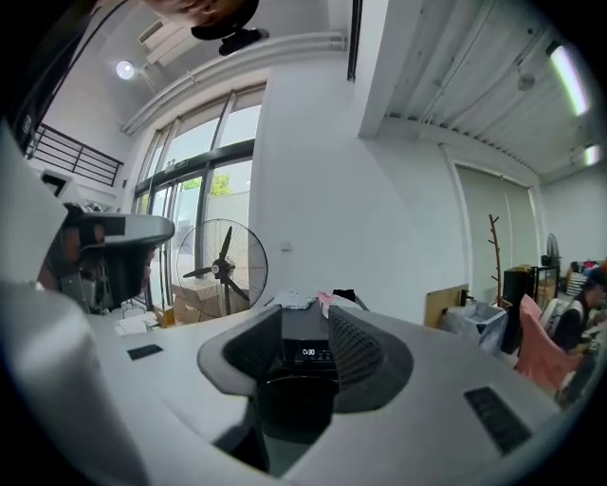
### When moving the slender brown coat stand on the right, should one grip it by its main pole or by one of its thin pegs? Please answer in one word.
Pole

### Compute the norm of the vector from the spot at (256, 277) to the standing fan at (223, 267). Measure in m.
0.32 m

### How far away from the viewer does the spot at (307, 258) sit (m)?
1.44 m

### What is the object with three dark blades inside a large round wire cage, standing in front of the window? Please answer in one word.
Fan

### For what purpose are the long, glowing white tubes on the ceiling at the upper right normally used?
Lighting the room

